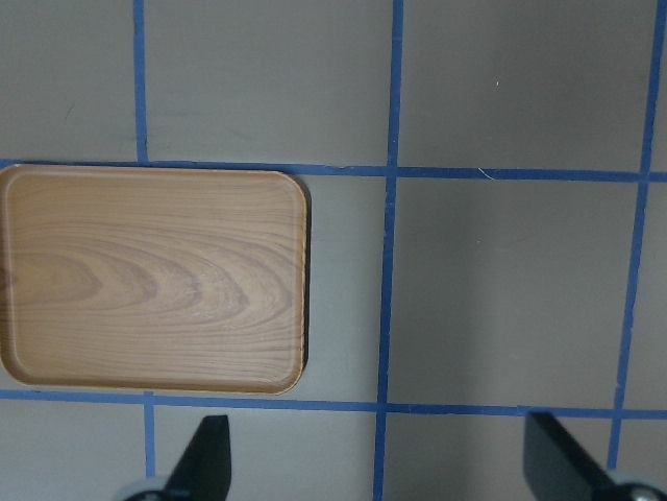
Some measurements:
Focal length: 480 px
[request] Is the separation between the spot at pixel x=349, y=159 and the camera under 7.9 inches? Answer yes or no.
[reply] no
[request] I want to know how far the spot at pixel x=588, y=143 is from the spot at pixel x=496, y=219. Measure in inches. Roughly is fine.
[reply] 4
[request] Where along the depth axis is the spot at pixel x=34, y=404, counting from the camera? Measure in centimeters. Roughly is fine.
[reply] 51
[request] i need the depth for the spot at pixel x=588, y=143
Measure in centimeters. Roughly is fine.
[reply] 46
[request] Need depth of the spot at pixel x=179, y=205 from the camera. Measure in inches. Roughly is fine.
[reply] 19
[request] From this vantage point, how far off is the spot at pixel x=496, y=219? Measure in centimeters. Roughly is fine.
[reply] 47
